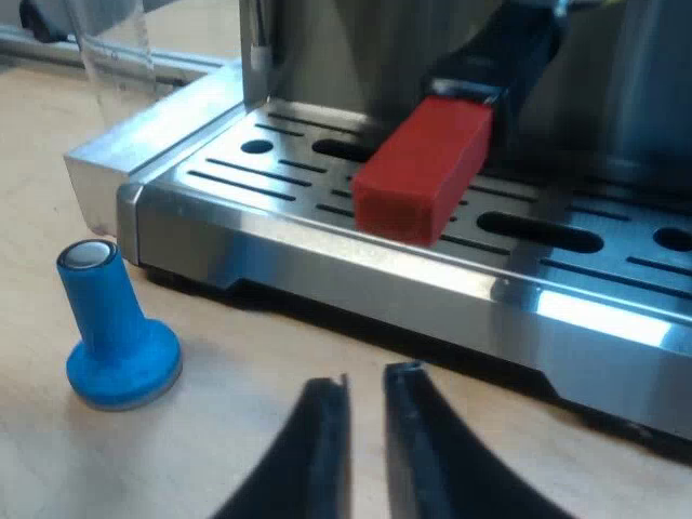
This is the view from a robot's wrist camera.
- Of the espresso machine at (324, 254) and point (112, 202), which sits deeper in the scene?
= point (112, 202)
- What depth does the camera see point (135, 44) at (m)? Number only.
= 0.457
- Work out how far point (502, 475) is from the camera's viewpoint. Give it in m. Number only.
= 0.079
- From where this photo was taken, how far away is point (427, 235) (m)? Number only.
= 0.151
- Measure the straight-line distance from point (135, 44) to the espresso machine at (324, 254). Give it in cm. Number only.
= 25.5
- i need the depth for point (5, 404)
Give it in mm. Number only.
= 302
